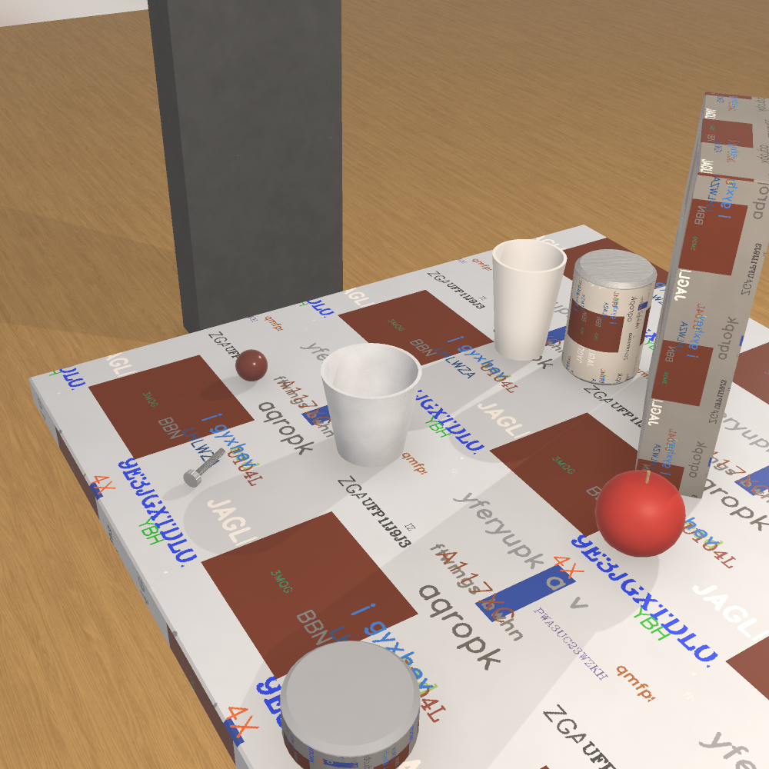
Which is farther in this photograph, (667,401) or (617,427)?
(617,427)

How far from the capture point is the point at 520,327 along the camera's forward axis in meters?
0.945

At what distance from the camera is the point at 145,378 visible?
36.71 inches

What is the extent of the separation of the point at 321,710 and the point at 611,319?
0.466 metres

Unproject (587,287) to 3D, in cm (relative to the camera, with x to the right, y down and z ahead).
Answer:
(18.3, -8.7, 89.0)

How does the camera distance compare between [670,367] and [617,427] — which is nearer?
[670,367]

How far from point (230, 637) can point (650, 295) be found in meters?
0.483

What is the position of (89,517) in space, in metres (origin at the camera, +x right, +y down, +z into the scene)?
(-0.565, 0.256, 1.897)

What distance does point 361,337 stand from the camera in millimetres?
1000

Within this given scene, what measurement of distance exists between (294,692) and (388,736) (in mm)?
64

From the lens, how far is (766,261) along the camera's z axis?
9.338ft

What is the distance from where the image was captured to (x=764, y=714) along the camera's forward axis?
631 millimetres

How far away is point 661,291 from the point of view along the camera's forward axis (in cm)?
109.2

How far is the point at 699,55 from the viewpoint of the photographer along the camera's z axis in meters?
4.570

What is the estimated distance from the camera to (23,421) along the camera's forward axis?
2.147 meters

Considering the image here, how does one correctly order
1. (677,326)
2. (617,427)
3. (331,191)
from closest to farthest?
(677,326) → (617,427) → (331,191)

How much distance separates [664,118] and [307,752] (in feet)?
12.066
